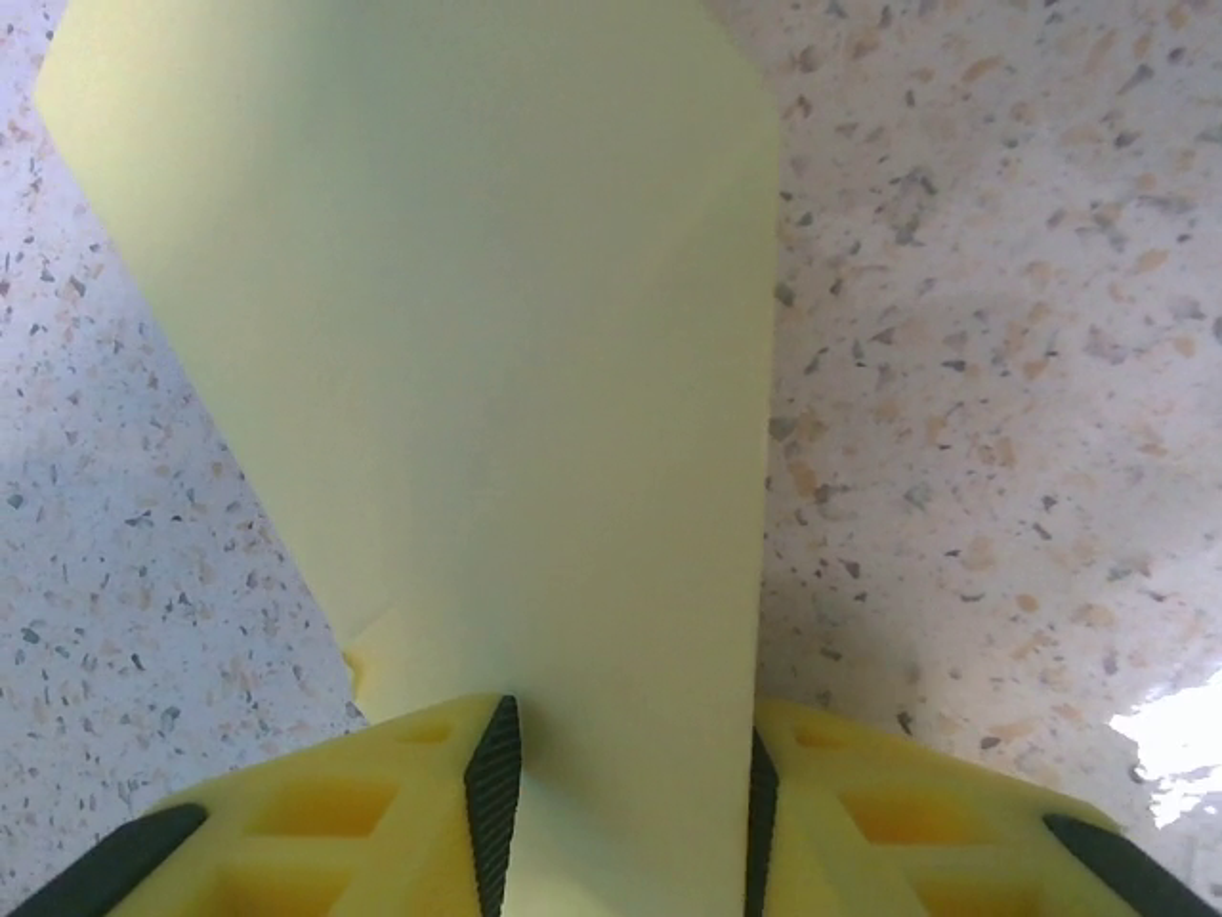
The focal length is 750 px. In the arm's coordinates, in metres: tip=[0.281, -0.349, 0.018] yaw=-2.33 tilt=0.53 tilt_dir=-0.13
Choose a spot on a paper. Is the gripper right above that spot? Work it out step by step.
Paper: pixel (476, 287)
Where the gripper would land: (631, 718)
Offset right in the picture ≈ -0.023 m
Offset up in the picture ≈ 0.057 m
Picture right, in the arm's axes = (cos(yaw), sin(yaw)) = (cos(-2.33), sin(-2.33)) = (-0.688, -0.725)
Picture up, in the arm's axes = (-sin(yaw), cos(yaw)) = (0.725, -0.688)
Move = offset right × picture right + offset up × picture up = -0.023 × (-0.688, -0.725) + 0.057 × (0.725, -0.688) = (0.057, -0.023) m
Target = tip + move = (0.281, -0.349) + (0.057, -0.023) = (0.338, -0.372) m
Length of the move = √(0.057² + (-0.023)²) = 0.061 m
Lined up (within 0.02 m)? 0.061 ≥ 0.02, so no
